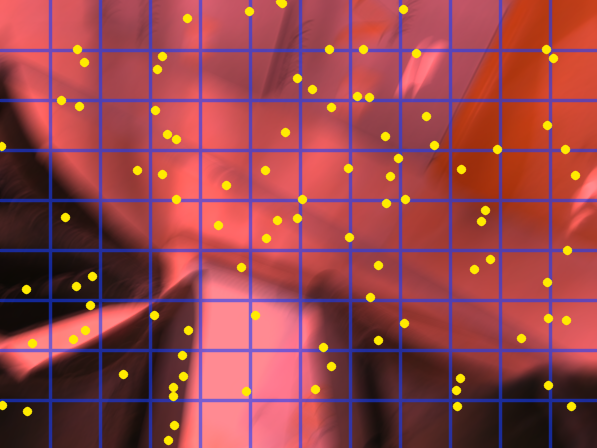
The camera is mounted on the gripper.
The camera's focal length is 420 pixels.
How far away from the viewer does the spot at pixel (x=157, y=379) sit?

0.084 meters

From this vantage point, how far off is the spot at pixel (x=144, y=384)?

0.076 meters

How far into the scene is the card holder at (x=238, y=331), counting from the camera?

0.178 meters

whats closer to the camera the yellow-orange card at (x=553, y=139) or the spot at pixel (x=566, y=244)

The yellow-orange card at (x=553, y=139)

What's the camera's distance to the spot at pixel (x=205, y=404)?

0.207 meters

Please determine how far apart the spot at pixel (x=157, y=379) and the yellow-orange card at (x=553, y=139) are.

0.100 meters

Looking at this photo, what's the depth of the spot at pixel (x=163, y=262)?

0.195 meters

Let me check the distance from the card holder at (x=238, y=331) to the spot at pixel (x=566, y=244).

0.122 meters

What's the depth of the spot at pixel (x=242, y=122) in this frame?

0.150 meters

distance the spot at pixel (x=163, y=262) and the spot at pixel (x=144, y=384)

0.125 meters

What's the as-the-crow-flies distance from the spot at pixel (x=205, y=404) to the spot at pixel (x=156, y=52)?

0.164 meters

